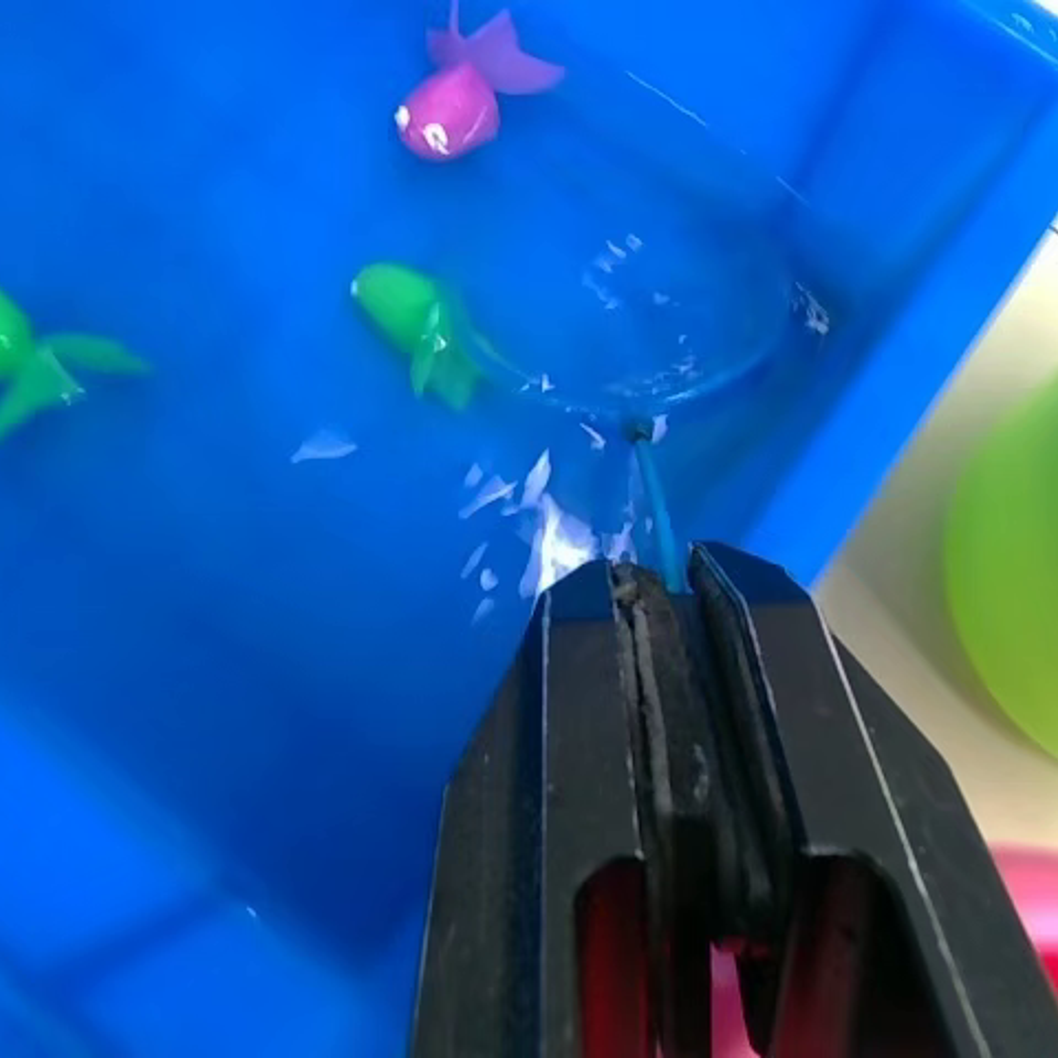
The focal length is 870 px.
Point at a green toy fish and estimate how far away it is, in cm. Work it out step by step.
Location: (395, 296)
Opposite edges: (381, 263), (469, 401)
Apparent size = √((469 - 381)² + (401 - 263)²) = 164 px
True size ≈ 3.4 cm
Distance = focal length · true size / apparent size = 870 · 3.4 / 164 = 18.0 cm
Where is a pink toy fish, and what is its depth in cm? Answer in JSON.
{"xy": [450, 115], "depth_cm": 18.1}
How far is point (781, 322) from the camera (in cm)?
18.4
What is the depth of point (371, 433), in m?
0.172
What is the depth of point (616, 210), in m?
0.189
